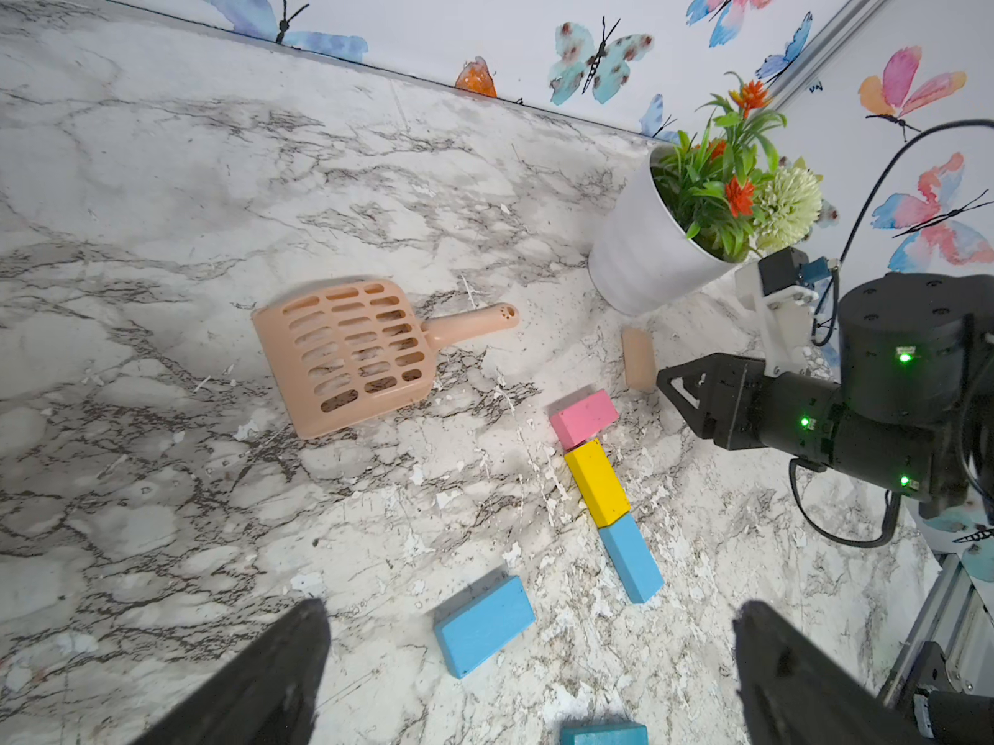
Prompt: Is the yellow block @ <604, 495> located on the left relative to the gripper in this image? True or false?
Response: false

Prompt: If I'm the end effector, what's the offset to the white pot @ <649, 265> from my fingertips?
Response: right: 112 millimeters, up: 1 millimeter, forward: 327 millimeters

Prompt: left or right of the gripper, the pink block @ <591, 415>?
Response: right

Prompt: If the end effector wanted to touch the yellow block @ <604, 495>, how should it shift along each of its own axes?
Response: right: 60 millimeters, down: 138 millimeters, forward: 195 millimeters

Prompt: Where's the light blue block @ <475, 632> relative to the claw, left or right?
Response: left

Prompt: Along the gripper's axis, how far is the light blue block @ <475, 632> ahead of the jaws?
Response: around 97 millimeters

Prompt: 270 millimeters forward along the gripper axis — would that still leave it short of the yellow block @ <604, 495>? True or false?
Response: false

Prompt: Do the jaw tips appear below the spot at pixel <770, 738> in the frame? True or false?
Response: false

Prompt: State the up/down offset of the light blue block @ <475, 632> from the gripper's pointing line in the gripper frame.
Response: down: 151 millimeters

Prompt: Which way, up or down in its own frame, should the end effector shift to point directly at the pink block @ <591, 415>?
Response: down

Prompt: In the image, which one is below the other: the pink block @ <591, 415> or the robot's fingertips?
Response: the robot's fingertips

